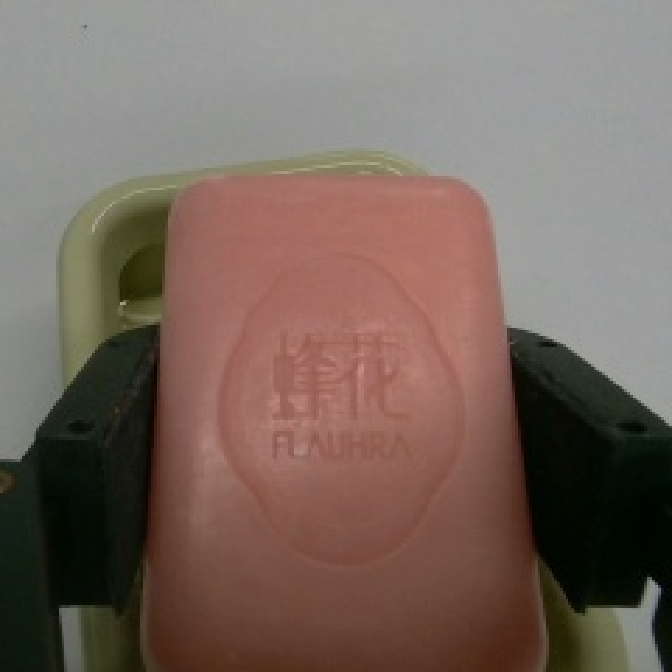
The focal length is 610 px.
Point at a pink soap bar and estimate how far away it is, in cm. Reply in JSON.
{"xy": [340, 555], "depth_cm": 7.4}
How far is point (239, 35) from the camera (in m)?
0.193
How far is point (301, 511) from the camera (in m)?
0.076
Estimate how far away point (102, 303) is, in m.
0.120
